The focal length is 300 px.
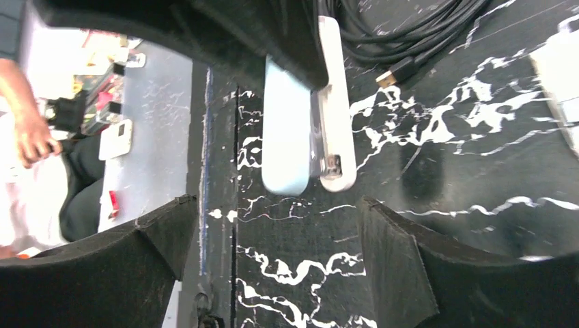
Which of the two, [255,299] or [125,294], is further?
[255,299]

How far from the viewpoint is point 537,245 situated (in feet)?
0.563

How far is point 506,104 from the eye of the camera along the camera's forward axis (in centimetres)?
19.0

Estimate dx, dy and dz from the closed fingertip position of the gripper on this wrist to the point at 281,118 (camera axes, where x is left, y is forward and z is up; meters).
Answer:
(-0.003, 0.007, 0.043)

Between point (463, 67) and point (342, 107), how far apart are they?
110mm

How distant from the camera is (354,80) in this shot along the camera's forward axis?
0.899ft

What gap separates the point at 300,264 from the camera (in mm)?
292

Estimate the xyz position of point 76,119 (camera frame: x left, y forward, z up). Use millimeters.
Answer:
(688, 942, 151)

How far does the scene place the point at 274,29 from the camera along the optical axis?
0.130m

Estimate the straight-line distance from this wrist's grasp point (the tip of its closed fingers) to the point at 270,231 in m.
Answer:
0.185

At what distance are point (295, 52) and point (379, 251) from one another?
9.7cm

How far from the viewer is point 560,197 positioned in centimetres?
16.7

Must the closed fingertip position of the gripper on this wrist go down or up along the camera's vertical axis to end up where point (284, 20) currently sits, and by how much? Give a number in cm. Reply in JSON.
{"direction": "up", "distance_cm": 8.5}

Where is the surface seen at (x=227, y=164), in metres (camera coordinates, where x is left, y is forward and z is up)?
(0.086, 0.405, 0.004)

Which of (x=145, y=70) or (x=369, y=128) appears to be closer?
(x=369, y=128)

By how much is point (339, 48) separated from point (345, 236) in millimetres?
158

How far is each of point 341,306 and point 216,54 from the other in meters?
0.222

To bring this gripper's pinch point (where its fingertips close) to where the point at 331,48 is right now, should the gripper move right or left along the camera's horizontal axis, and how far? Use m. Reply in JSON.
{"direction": "right", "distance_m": 0.032}

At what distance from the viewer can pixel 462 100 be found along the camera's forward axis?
20.8 centimetres

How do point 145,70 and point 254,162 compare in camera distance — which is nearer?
point 254,162

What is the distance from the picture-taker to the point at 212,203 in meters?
0.417

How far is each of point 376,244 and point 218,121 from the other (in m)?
0.360

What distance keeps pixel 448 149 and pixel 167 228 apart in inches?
7.54

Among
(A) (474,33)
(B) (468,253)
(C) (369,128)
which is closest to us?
(B) (468,253)

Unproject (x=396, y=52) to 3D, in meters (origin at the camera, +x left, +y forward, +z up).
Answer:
(-0.086, 0.238, 0.092)

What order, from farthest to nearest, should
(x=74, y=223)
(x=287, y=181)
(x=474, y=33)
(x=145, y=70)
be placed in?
1. (x=74, y=223)
2. (x=145, y=70)
3. (x=474, y=33)
4. (x=287, y=181)

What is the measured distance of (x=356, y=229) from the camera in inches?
9.99
